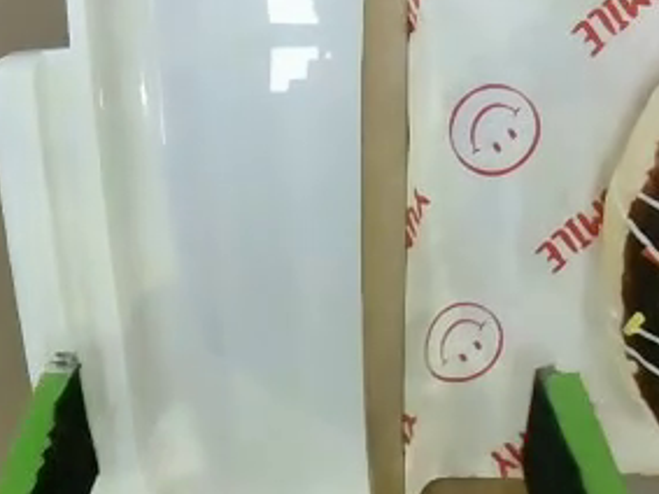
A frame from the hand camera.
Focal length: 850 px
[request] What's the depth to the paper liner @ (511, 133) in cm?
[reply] 16.1 cm
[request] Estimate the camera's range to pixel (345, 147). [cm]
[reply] 16.3 cm
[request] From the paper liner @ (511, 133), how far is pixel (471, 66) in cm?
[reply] 1.5 cm
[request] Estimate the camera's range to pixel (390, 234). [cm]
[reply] 16.2 cm
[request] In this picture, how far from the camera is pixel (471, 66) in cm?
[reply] 15.7 cm
